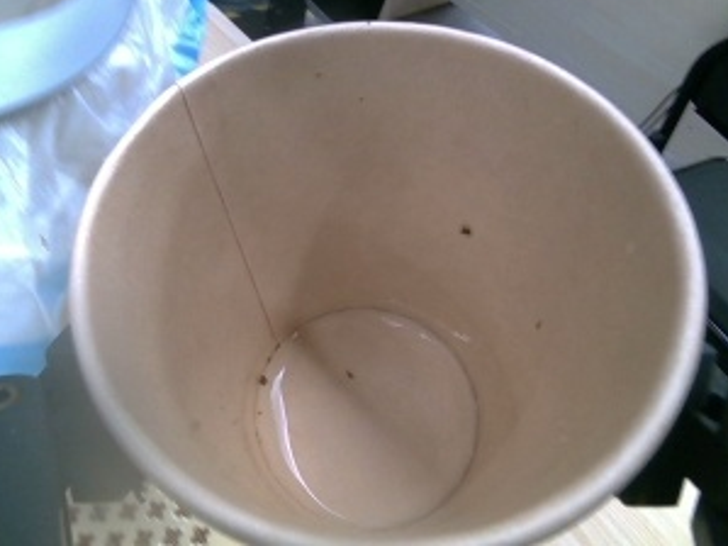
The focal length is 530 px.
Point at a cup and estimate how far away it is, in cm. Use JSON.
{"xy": [388, 283], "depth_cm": 16.7}
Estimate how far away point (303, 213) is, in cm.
13.9
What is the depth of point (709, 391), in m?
0.067
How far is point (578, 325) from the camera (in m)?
0.091
